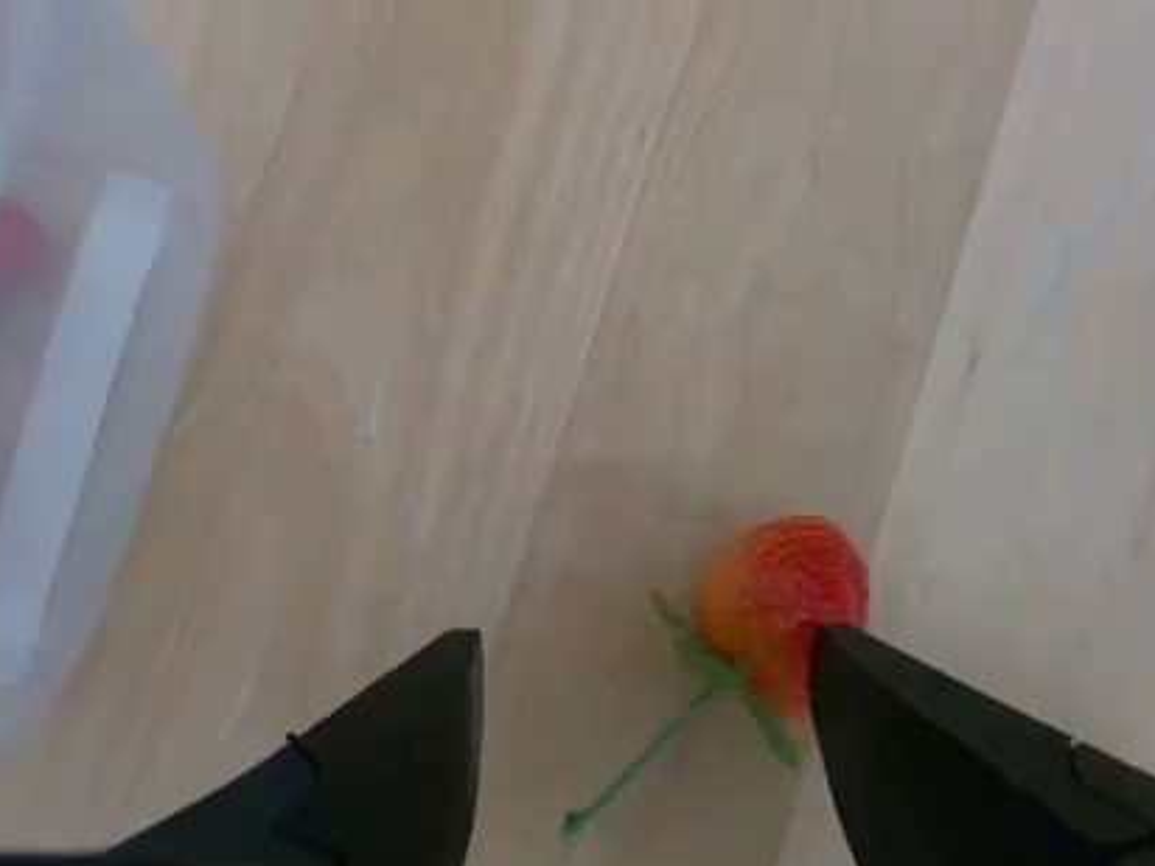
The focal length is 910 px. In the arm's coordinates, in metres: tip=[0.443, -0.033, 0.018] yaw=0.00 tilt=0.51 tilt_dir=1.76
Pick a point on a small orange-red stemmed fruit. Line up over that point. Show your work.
Small orange-red stemmed fruit: at (777, 595)
Spot straight below the gripper: (648, 658)
Offset right in the picture ~ 0.018 m
Offset up in the picture ~ 0.009 m
Picture right, in the arm's axes = (cos(yaw), sin(yaw)) = (cos(0.00), sin(0.00)) = (1.000, 0.000)
Picture up, in the arm's axes = (-sin(yaw), cos(yaw)) = (0.000, 1.000)
Move = offset right * picture right + offset up * picture up = 0.018 * (1.000, 0.000) + 0.009 * (0.000, 1.000) = (0.018, 0.009) m
New position = tip + move = (0.443, -0.033) + (0.018, 0.009) = (0.461, -0.024) m
Distance to move = sqrt(0.018**2 + 0.009**2) = 0.02012 m
Lined up before moving (within 0.02 m)? 0.02012 >= 0.02, so no
